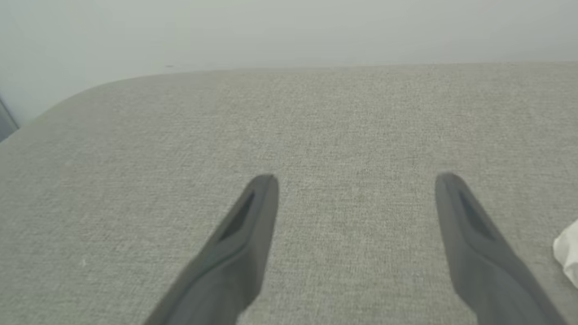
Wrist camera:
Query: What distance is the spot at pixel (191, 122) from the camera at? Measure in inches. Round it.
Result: Approximately 13 in.
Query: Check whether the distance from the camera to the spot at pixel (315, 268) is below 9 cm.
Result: No.
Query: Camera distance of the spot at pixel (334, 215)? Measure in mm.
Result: Approximately 216 mm.
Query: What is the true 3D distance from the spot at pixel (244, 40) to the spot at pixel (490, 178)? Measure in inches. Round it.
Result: Approximately 18 in.
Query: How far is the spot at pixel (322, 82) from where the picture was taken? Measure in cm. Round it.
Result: Approximately 37 cm.
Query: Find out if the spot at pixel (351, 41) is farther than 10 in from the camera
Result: Yes.
